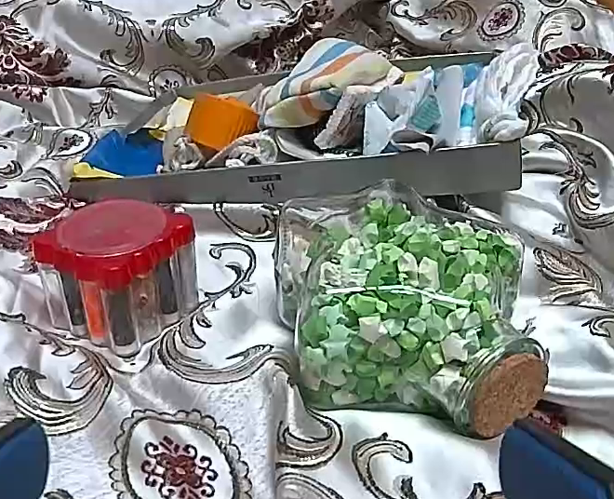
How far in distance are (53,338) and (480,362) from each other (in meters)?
0.258

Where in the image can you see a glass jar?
(397, 305)

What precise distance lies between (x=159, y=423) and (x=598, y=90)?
0.423 meters

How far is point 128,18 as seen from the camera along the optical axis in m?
0.853

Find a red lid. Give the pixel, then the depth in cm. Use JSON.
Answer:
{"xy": [113, 277], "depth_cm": 39.4}

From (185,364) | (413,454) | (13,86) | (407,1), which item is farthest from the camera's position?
(407,1)

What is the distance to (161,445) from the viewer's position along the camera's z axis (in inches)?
13.02

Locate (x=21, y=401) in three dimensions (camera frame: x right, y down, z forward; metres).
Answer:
(-0.153, 0.081, 0.343)

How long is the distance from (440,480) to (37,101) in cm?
70.9

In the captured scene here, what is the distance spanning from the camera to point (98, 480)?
0.996ft

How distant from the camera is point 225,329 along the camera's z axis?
0.433 metres

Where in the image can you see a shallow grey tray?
[376,175]

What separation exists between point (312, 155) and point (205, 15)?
44.1cm

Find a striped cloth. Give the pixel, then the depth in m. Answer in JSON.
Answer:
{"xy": [327, 81], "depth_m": 0.522}

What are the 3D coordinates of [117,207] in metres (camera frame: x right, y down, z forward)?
(-0.126, -0.029, 0.449)

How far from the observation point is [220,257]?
1.671ft

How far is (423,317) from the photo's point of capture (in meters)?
0.345

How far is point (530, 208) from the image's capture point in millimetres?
524

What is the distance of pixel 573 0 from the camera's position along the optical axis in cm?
73.6

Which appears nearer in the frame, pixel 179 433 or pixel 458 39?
pixel 179 433

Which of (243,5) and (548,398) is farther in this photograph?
(243,5)
